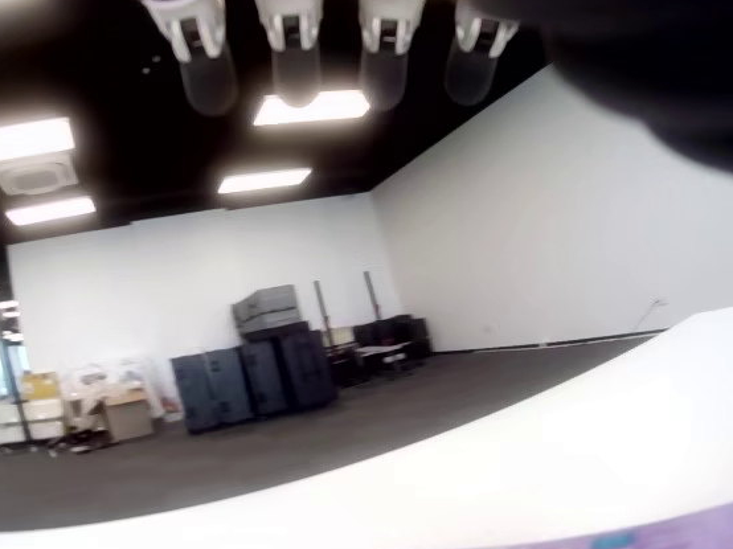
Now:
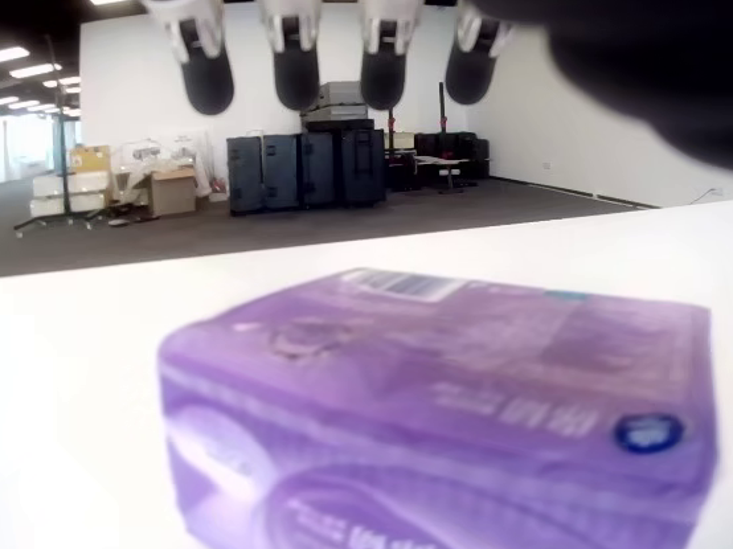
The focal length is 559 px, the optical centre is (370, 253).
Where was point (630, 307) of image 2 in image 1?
[667, 535]
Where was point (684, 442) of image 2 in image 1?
out of view
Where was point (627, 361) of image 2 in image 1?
out of view
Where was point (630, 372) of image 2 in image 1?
out of view
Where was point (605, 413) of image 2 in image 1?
out of view
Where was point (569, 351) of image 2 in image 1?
out of view
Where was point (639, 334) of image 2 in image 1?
out of view
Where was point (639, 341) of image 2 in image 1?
out of view
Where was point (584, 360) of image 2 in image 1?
out of view
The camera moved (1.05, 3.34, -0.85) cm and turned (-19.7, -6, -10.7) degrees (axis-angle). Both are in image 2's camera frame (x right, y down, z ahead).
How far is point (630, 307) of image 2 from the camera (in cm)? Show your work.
Same point in image 1: (667, 535)
Lens distortion: too large to triangulate
Depth by eye ≈ 13.1 cm
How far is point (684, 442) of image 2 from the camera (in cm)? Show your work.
Same point in image 1: out of view, so can't triangulate
Depth by eye ≈ 6.9 cm
